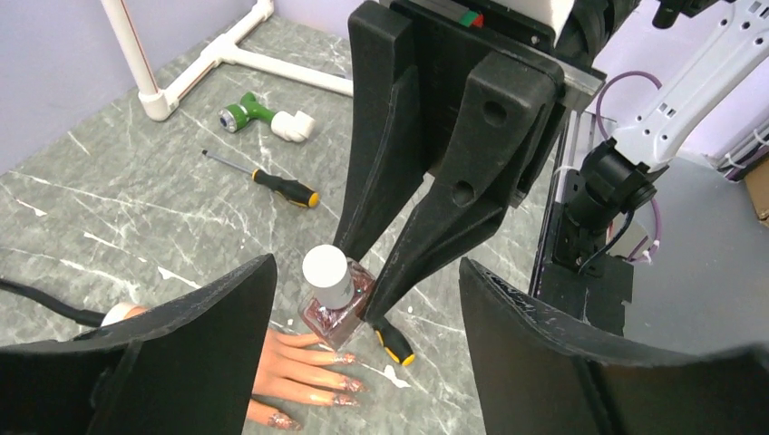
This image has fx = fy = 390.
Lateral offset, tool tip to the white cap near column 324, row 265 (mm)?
14mm left
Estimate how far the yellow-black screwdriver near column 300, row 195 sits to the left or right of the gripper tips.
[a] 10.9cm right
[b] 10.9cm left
[b]
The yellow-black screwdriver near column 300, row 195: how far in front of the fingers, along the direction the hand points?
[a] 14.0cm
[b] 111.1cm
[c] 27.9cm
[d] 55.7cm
[c]
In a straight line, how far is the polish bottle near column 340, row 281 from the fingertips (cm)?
1.7cm
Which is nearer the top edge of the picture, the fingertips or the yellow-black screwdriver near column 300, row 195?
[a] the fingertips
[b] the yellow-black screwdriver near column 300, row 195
[b]
